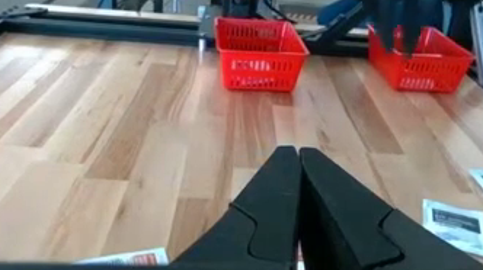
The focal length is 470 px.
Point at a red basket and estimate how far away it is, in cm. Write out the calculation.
Position in the image: (429, 71)
Opposite edges: (370, 60), (472, 60)
Span in pixels = 472 - 370 = 102 px
Actual span: about 14.4 cm
Distance = focal length * actual span / span in pixels = 470 * 14.4 / 102 = 66.4 cm
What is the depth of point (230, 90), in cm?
60.9
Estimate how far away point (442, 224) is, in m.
0.384
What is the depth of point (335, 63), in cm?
74.1
